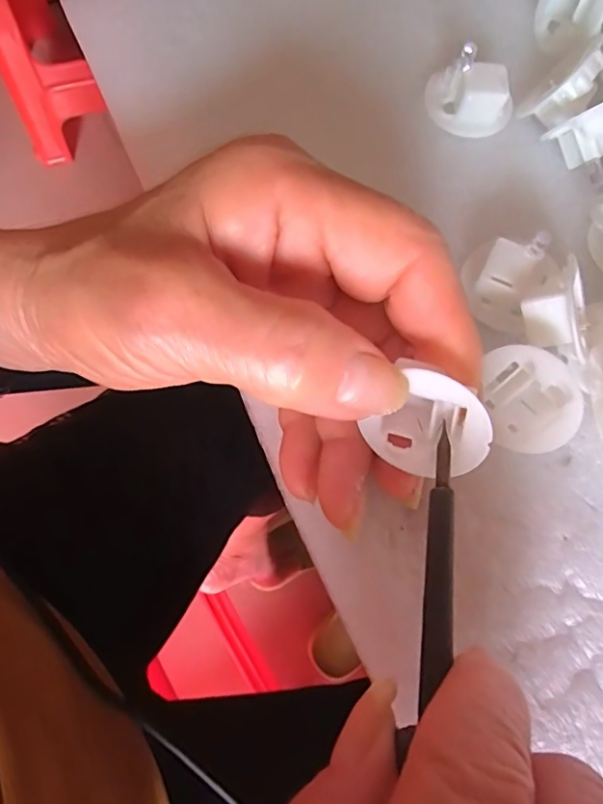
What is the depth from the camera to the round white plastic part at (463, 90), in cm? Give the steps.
Edges: (468, 42), (468, 137)
Physical span across the line of sight ≈ 3.5 cm
Span in pixels = 137 - 42 = 95 px
Focal length ≈ 550 px
Depth = focal length × physical span / span in pixels = 550 × 3.5 / 95 = 20.3 cm
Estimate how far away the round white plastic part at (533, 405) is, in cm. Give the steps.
Edges: (532, 345), (532, 454)
Physical span across the line of sight ≈ 3.2 cm
Span in pixels = 454 - 345 = 109 px
Depth = focal length × physical span / span in pixels = 550 × 3.2 / 109 = 16.1 cm
